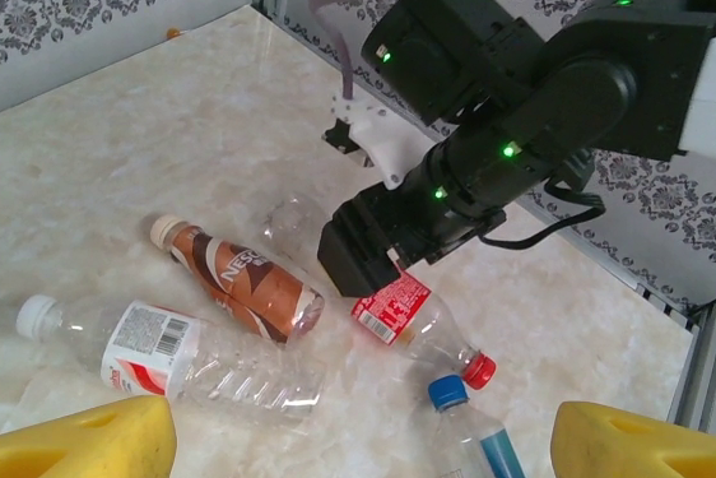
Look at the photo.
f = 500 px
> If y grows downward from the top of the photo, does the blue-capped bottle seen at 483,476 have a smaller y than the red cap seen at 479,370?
No
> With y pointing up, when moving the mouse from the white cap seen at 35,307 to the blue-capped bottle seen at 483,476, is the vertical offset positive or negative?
Negative
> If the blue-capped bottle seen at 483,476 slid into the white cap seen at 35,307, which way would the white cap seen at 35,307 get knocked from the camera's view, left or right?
Left
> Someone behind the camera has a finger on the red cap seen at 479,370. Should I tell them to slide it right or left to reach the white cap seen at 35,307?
Left
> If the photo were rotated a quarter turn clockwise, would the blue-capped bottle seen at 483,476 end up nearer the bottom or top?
Bottom
